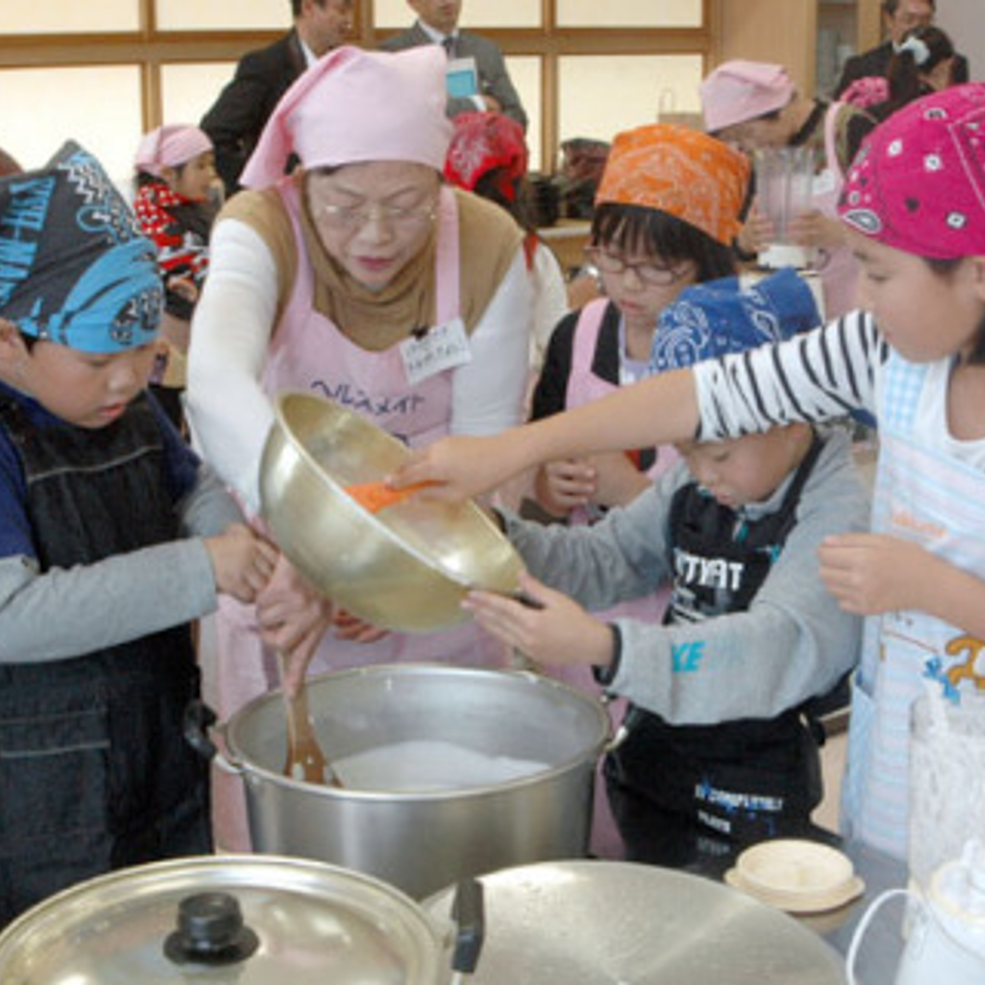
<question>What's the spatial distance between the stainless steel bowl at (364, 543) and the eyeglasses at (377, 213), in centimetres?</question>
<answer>71.3 centimetres.</answer>
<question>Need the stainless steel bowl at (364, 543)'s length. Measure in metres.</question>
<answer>0.279 metres.</answer>
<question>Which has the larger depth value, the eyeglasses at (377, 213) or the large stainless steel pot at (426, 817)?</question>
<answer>The eyeglasses.</answer>
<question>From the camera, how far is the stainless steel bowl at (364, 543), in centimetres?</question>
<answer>242.0 centimetres.</answer>
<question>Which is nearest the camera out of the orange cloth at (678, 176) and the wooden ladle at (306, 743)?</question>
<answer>The wooden ladle.</answer>
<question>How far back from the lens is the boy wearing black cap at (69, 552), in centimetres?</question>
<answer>279.8 centimetres.</answer>
